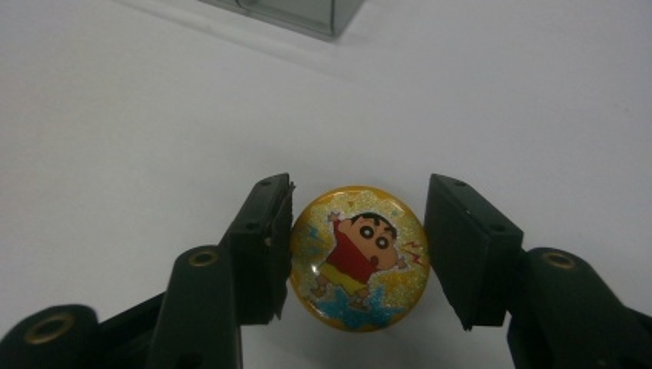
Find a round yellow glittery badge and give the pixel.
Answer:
(354, 266)
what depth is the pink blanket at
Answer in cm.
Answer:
I'd need a view that shows the pink blanket, and this one doesn't.
